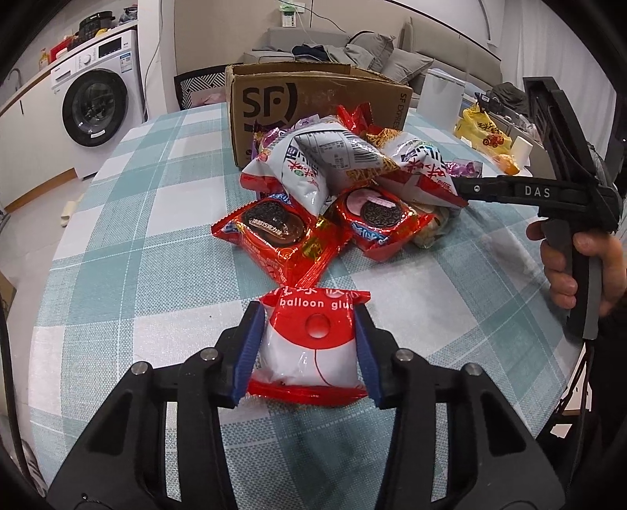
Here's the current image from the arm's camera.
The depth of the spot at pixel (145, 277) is 0.178 m.
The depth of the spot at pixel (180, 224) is 0.225 m.
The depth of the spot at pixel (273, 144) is 0.178 m.
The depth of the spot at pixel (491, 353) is 0.145 m.
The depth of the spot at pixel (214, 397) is 0.060 m.
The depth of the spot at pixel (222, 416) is 0.114 m.
